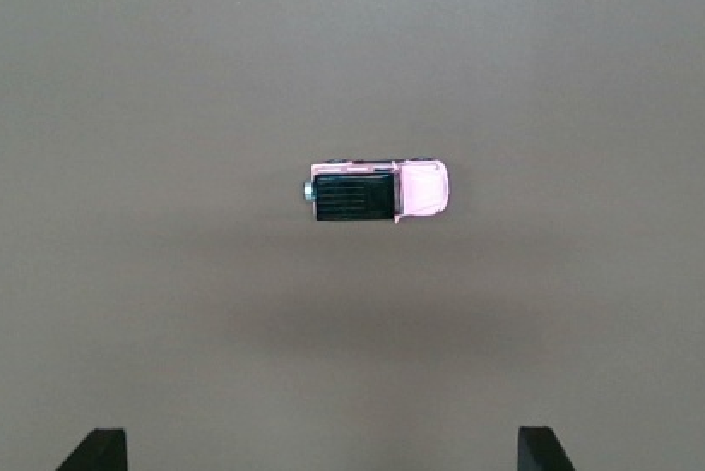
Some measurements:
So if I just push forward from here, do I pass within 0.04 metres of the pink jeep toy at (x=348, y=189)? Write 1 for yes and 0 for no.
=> 1
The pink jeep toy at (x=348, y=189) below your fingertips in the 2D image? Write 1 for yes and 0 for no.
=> 0
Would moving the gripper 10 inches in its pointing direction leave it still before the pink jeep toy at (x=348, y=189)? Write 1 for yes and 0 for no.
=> 1
